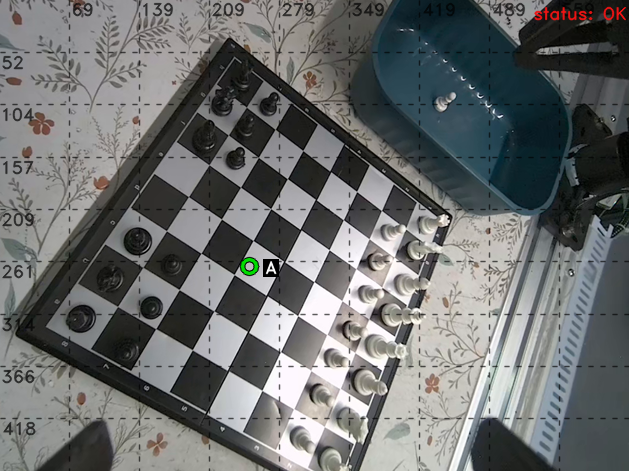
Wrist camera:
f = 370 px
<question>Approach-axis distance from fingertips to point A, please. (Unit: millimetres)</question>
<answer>204 millimeters</answer>
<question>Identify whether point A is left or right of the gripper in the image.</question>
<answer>left</answer>
